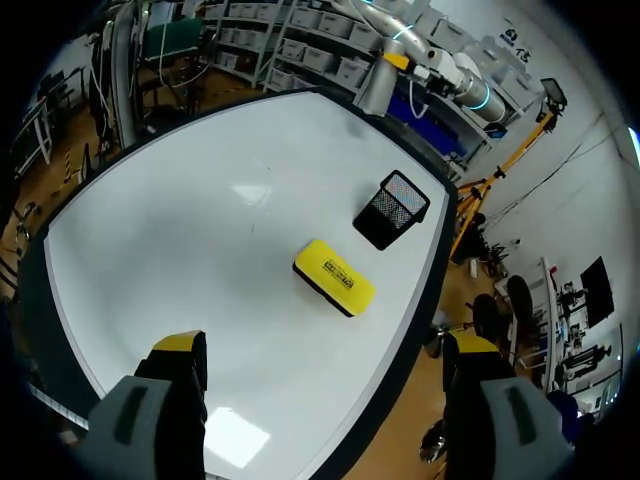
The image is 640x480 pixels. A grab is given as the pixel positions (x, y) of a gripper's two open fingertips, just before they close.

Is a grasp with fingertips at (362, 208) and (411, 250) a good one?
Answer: No

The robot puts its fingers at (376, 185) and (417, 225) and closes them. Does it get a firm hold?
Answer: Yes

